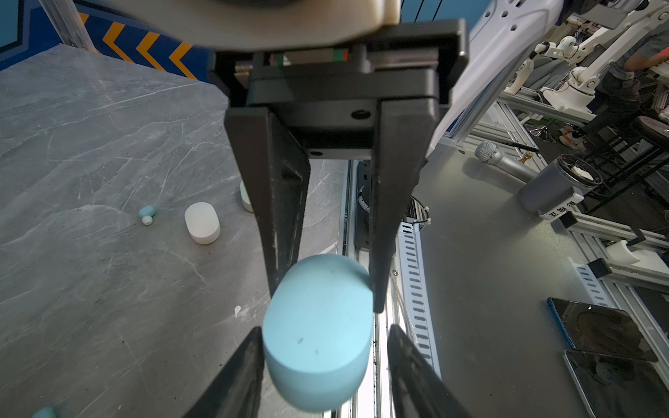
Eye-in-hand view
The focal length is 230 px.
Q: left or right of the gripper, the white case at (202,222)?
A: left
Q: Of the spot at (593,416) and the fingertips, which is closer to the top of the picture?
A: the fingertips
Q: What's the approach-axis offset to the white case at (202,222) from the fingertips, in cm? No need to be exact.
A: 23
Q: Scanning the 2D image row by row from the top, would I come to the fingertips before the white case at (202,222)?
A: no
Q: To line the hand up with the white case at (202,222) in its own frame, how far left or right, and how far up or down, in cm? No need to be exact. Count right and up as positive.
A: (-17, -8)
